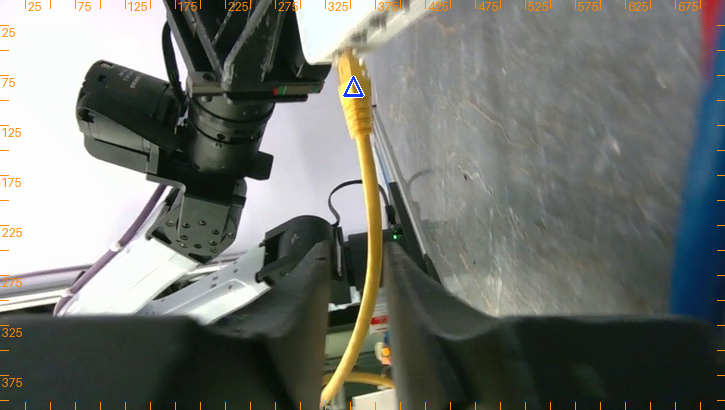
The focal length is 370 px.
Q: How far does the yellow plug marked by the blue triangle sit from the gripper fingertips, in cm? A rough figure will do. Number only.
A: 6
